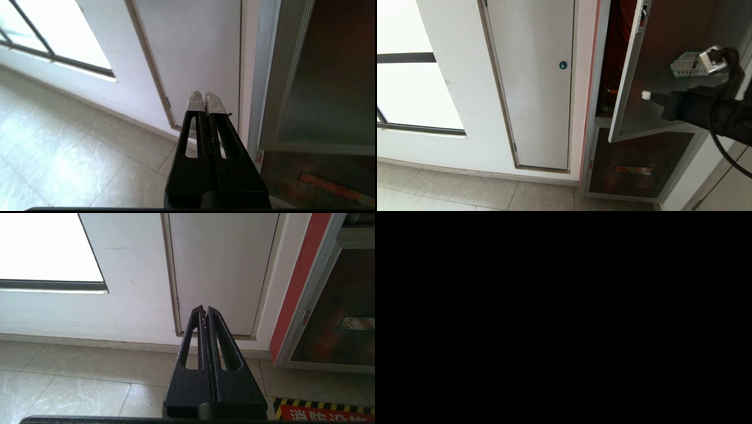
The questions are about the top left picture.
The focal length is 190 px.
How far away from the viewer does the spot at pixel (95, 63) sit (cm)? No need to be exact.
Estimated at 162 centimetres.
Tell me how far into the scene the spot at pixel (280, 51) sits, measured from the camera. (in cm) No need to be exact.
Estimated at 49 centimetres.
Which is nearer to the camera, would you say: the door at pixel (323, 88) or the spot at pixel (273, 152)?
the door at pixel (323, 88)
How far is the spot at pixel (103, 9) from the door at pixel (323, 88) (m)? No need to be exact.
Somewhere around 1.03 metres.
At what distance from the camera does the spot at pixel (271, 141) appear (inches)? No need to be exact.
Looks like 29 inches.
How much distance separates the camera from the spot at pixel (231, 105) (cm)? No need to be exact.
It's roughly 103 centimetres from the lens.
